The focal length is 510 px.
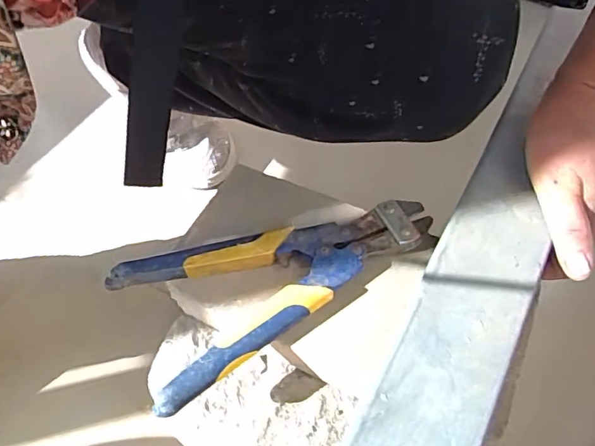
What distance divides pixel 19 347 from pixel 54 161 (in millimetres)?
220

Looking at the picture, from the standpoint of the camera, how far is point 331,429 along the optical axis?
31.0 cm

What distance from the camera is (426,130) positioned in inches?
12.46

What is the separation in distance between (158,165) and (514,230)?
10.43 inches

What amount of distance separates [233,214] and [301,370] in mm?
118

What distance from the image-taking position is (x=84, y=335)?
50.8 centimetres

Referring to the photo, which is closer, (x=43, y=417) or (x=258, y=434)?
(x=258, y=434)

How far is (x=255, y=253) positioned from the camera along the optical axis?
1.066ft

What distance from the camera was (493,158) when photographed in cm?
32.1

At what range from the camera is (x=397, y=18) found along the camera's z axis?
0.885ft

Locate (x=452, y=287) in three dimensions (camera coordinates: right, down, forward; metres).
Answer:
(0.083, 0.035, 0.274)

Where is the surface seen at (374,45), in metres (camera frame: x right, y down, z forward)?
(0.042, -0.097, 0.279)

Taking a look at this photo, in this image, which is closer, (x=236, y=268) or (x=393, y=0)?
(x=393, y=0)

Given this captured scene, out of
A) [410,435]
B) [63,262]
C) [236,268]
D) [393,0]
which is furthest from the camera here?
[63,262]

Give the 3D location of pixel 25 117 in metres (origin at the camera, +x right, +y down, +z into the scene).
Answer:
(-0.187, -0.072, 0.351)

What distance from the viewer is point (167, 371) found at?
34.2cm

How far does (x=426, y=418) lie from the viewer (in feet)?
0.79

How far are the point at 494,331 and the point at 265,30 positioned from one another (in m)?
0.21

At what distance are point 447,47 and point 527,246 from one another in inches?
4.66

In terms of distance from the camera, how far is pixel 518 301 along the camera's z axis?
0.27 meters

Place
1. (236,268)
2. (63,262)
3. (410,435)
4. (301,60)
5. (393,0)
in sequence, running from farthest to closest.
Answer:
(63,262)
(236,268)
(301,60)
(393,0)
(410,435)

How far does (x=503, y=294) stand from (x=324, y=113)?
0.495 ft

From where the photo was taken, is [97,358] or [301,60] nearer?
[301,60]
